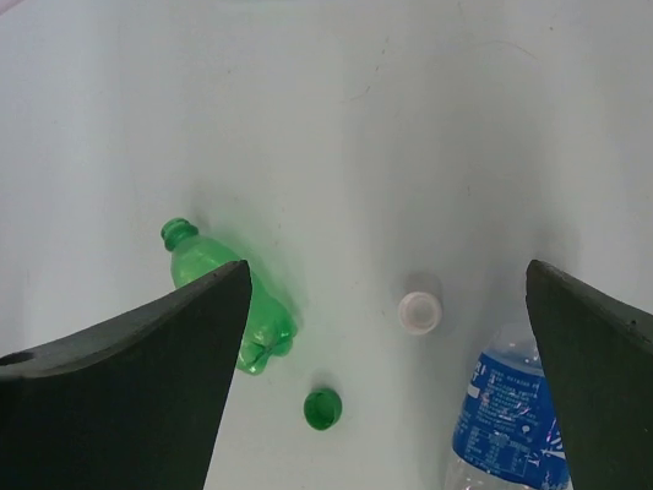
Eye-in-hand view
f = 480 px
Query: Would the fingertips overshoot the white cap at 418,309 if the gripper advanced 6cm? (Y/N)
Result: N.
Query: What's the sideways direction that gets the gripper clear of the green cap at 324,402?
Result: Right.
Query: In the photo, do the fingertips sit to the right or to the left of the green bottle at 197,254?
Result: Right.
Query: In this photo, which way must the green cap at 324,402 travel vertically to reach the white cap at 418,309: up or down?
Result: Up.
Query: Up or down in the image: which way must the green bottle at 197,254 move to reach the green cap at 324,402?
Result: Down.
Query: If the white cap at 418,309 stays put, which way does the green bottle at 197,254 go to reach it, right or left?
Result: Right.
